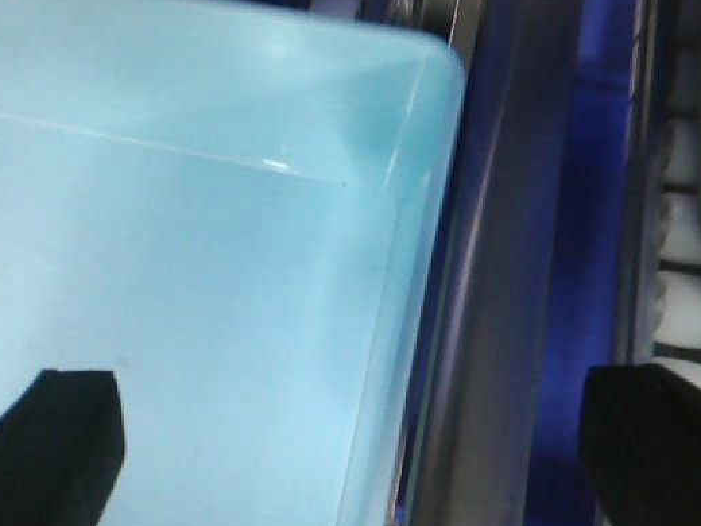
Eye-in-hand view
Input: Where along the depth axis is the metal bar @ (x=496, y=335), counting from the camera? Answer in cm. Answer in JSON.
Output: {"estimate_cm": 24.3}
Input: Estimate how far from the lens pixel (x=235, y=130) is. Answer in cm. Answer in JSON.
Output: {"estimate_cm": 26.3}
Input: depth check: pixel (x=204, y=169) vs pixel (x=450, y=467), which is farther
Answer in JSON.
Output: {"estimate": "pixel (x=204, y=169)"}
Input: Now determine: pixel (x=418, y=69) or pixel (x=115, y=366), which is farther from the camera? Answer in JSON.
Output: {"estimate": "pixel (x=115, y=366)"}
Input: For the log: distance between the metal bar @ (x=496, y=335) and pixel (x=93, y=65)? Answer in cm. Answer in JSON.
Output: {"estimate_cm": 17.8}
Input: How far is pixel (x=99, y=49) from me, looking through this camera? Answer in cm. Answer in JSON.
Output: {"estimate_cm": 23.8}
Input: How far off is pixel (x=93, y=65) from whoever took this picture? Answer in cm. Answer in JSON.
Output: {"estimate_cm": 24.6}
